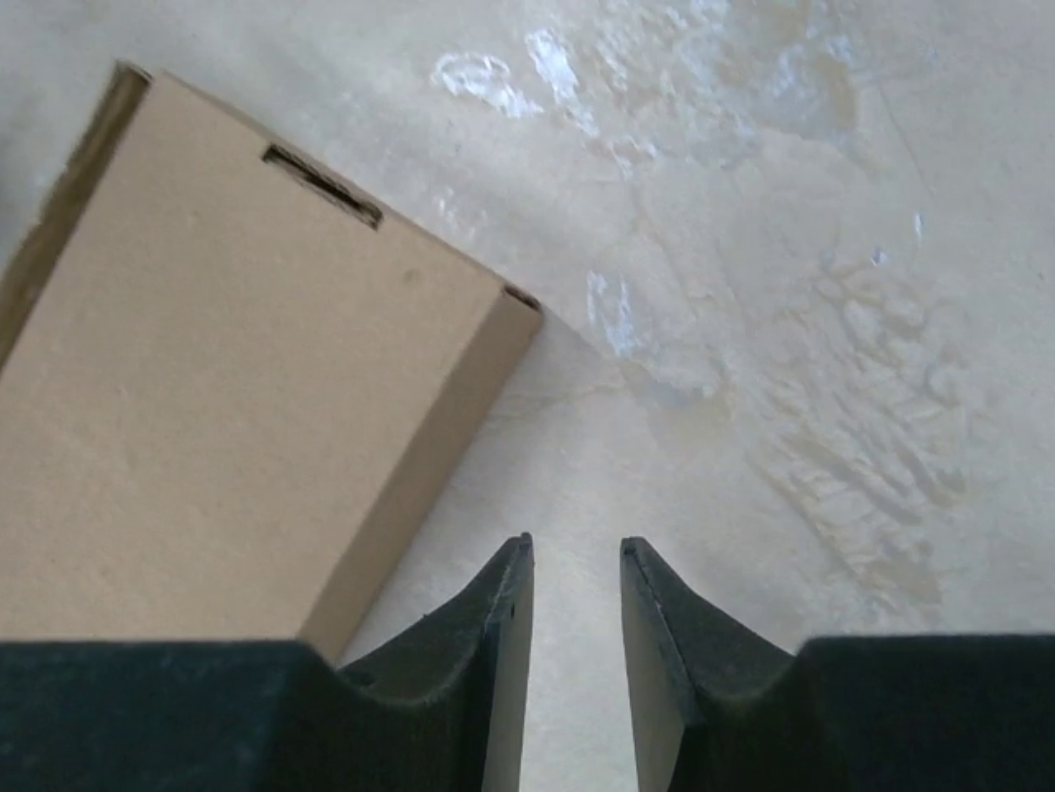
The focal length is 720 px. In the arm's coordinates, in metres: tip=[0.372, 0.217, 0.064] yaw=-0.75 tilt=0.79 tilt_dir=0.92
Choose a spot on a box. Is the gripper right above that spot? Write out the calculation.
Box: pixel (221, 388)
Going straight down, the gripper lands at: (594, 541)
Offset right in the image ≈ -0.078 m
Offset up in the image ≈ 0.040 m
Image right, in the arm's axes = (cos(yaw), sin(yaw)) = (cos(-0.75), sin(-0.75)) = (0.732, -0.682)
Image up, in the arm's axes = (-sin(yaw), cos(yaw)) = (0.682, 0.732)
Move = offset right × image right + offset up × image up = -0.078 × (0.732, -0.682) + 0.040 × (0.682, 0.732) = (-0.030, 0.082) m
New position = tip + move = (0.372, 0.217) + (-0.030, 0.082) = (0.342, 0.299) m
Length of the move = √((-0.030)² + 0.082²) = 0.087 m
Lined up (within 0.02 m)? 0.087 ≥ 0.02, so no
